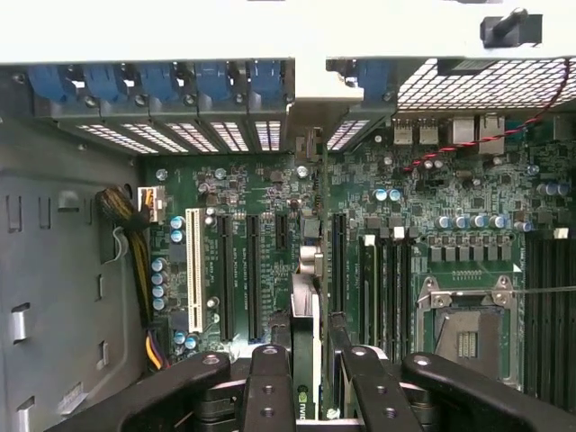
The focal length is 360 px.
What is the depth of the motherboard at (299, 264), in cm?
26.3
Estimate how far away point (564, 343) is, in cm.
26.4
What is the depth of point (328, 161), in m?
0.257
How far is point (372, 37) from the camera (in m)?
0.105
